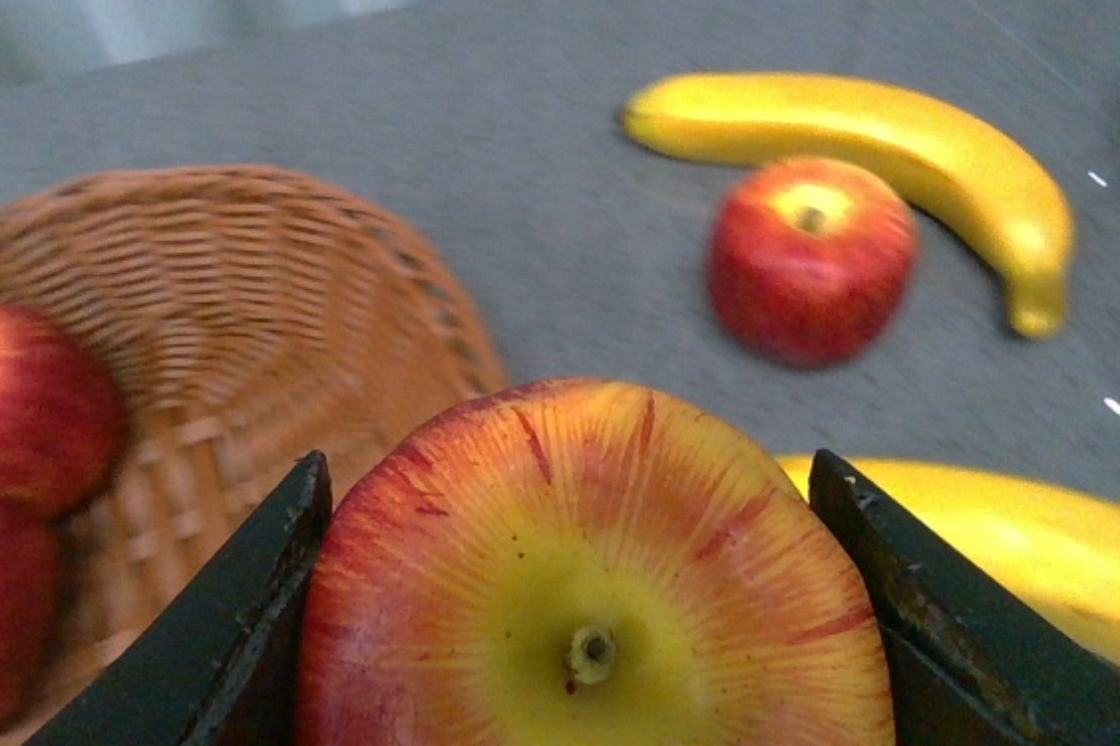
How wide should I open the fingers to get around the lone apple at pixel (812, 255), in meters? About 0.065m.
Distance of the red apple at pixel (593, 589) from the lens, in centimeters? About 7.6cm.
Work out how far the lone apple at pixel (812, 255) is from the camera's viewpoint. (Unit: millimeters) About 256mm.
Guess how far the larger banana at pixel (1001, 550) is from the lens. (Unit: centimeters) About 21.6cm.
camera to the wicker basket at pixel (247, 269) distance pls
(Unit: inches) About 11.7in.
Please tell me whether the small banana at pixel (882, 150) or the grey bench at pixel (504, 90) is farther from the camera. The grey bench.
